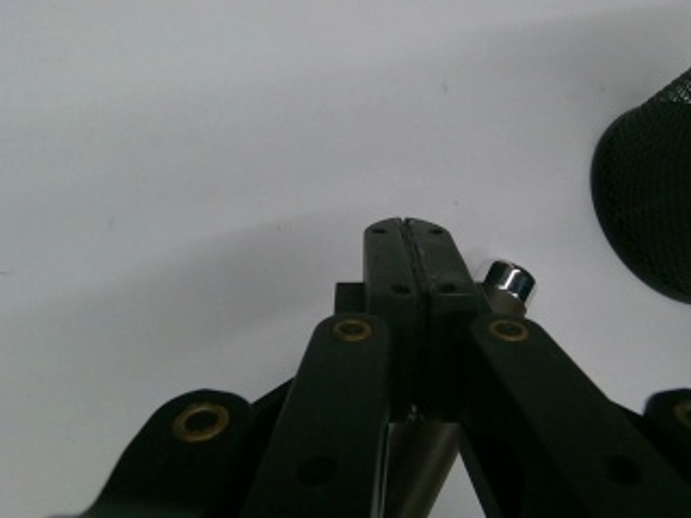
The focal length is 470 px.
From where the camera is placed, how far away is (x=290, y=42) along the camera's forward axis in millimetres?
169

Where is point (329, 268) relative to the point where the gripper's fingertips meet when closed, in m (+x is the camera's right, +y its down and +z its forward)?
(-0.021, -0.004, 0.037)

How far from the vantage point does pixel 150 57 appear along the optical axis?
15.9 centimetres

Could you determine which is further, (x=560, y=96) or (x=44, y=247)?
(x=560, y=96)

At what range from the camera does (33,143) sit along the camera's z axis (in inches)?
5.74

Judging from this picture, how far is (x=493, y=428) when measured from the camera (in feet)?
0.211

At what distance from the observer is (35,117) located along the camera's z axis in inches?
5.82

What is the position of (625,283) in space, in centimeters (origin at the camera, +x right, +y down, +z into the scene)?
(10.3, 0.9, 16.6)

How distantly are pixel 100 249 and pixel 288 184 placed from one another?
5.9cm

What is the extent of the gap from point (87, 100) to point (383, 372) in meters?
0.140

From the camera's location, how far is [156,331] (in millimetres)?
138

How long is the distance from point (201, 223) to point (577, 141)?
0.469 ft

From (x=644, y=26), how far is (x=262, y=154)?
0.178 metres

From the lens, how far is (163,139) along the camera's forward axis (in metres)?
0.152

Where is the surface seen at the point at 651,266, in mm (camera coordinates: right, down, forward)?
(109, 3, 160)

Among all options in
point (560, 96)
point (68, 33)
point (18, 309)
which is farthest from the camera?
point (560, 96)

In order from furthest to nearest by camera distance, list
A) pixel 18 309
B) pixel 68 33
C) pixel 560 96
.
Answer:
pixel 560 96 > pixel 68 33 > pixel 18 309

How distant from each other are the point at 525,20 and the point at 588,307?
4.73 inches

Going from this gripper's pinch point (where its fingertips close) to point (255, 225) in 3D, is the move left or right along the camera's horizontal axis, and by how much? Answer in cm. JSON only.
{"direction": "left", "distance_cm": 4.4}

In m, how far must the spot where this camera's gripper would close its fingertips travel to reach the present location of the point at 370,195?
0.055

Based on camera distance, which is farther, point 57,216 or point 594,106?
point 594,106

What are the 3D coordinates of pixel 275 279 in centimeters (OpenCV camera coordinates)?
(-2.1, 0.6, 14.6)

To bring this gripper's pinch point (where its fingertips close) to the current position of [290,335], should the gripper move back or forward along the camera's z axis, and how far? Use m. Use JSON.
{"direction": "forward", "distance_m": 0.030}

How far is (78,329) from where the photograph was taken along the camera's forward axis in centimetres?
13.5

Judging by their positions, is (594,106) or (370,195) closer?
(370,195)

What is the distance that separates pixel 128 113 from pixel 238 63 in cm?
4.0

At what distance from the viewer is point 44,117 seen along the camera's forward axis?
14.8cm
